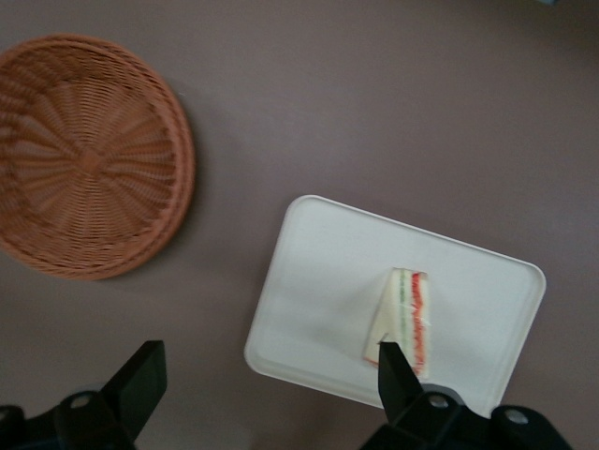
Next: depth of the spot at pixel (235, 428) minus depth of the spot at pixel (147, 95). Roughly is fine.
I'd say 8 centimetres.

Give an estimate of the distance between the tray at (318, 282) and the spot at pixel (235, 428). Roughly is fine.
Around 26 centimetres, point to point.

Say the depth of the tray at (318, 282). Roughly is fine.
About 51 centimetres from the camera.

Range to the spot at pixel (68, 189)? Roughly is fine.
Close to 48 centimetres.

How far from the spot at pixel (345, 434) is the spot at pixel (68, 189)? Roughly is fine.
Straight line: 52 centimetres.

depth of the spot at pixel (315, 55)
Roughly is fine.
It's about 48 centimetres away.

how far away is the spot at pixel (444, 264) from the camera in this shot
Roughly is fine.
I'd estimate 51 centimetres.

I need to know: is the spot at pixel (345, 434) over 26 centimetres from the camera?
Yep.

